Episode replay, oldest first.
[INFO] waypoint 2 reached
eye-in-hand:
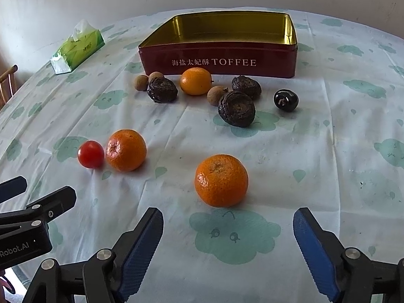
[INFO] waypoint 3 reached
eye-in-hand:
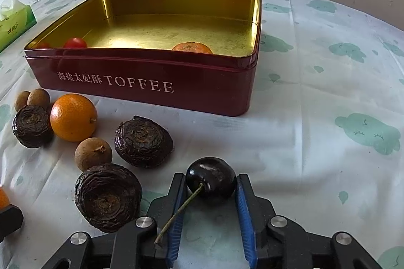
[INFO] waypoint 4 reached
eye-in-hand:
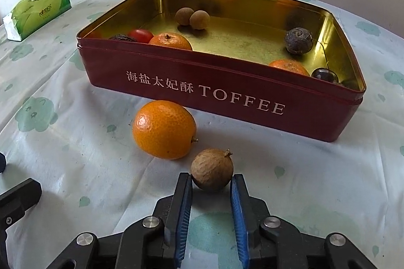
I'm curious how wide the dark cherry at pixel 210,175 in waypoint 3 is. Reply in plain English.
The breadth of the dark cherry at pixel 210,175 in waypoint 3 is about 2.7 cm.
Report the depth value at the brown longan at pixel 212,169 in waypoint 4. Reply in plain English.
The brown longan at pixel 212,169 in waypoint 4 is at a depth of 11.4 cm.
